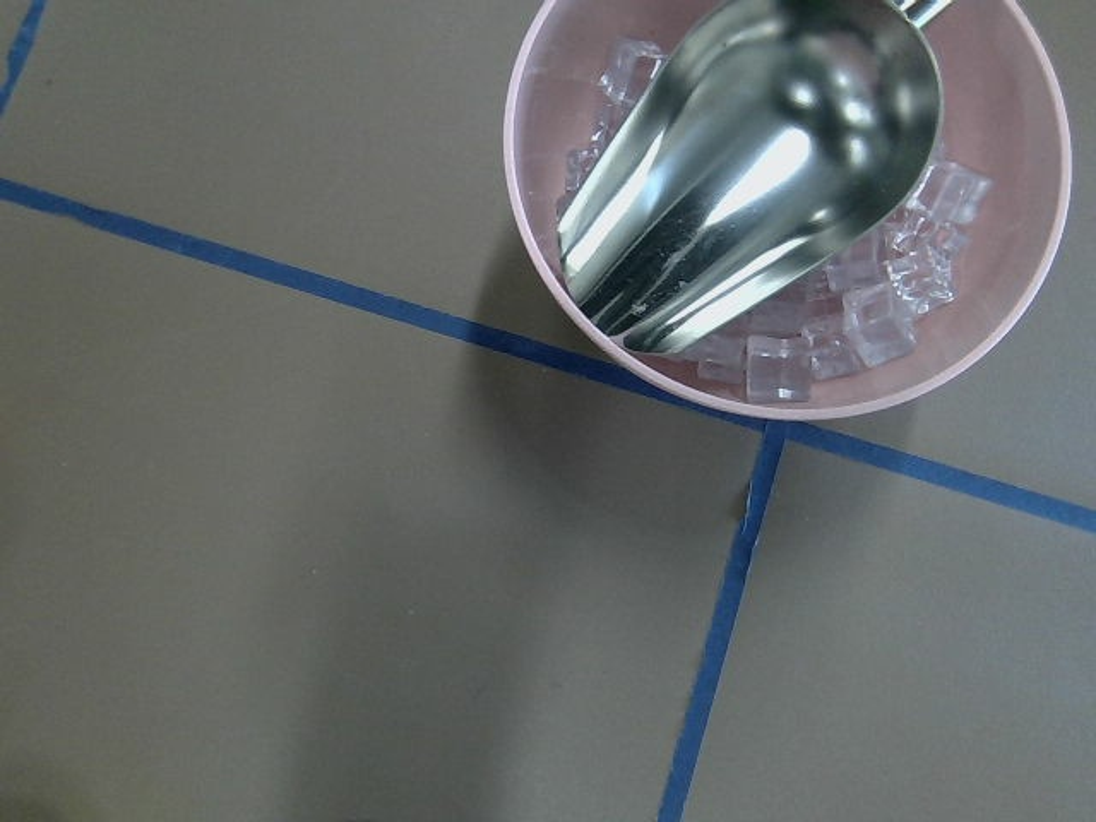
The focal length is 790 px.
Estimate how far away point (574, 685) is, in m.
0.346
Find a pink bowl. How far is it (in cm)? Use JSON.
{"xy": [1006, 129], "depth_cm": 30.9}
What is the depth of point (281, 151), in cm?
37.9
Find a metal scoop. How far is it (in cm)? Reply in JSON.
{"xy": [785, 127], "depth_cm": 29.6}
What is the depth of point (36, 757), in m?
0.342
